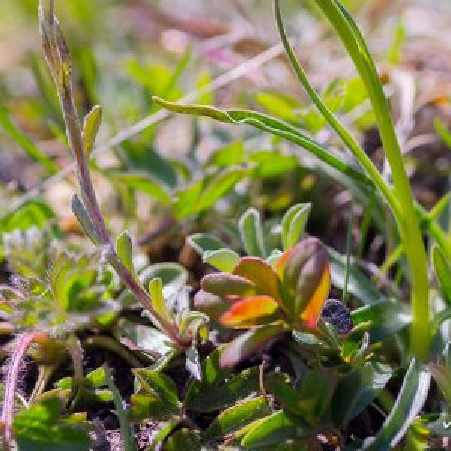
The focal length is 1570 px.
How far back from the lens is the small succulent leaf near (304, 278)? [centimeters] Just the number.
Answer:
24.0
How far is the thin stalk of white flower near (72, 124) from where the picture was taken? [centimeters] Just the number.
Answer:
25.1
Longest side of the small succulent leaf near (304, 278) — how long? [centimeters] Just the number.
Answer:
1.3
How far is the small succulent leaf near (304, 278) away from the red tinged leaf near (317, 299)? [centimeters] Just the number.
Answer:
0.6
